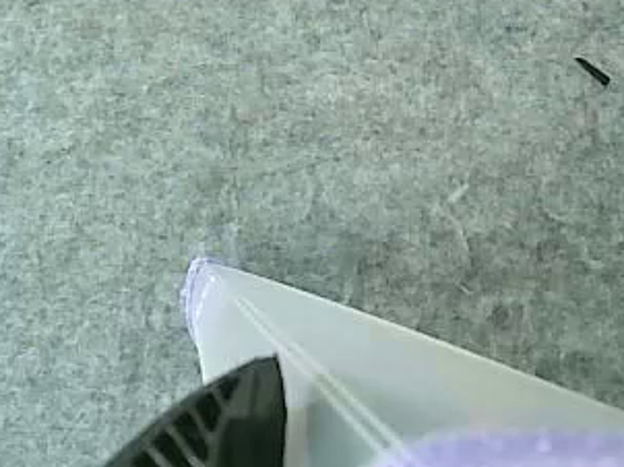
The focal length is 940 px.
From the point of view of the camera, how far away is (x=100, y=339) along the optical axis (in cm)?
27.2

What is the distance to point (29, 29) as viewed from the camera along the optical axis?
27.6 centimetres

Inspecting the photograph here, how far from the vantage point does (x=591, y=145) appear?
0.905 ft

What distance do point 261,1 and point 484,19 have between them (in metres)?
0.066

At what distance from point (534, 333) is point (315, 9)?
0.378 ft

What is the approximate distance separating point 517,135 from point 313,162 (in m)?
0.061

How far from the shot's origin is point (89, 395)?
0.271 metres

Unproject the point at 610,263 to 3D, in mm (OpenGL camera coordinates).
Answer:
(88, -9, -275)

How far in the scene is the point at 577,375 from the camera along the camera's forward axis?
273 mm

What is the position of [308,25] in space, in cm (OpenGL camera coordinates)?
(-0.1, 6.1, -27.7)

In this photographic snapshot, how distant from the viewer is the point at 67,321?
0.272 m

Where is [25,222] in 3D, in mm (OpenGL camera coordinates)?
(-82, 3, -273)

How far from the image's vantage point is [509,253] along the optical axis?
0.900ft

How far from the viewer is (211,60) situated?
0.276 meters

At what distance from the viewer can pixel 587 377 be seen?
274 millimetres

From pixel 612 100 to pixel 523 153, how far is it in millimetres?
31

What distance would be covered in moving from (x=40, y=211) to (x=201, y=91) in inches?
2.27

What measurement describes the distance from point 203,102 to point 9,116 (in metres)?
0.056
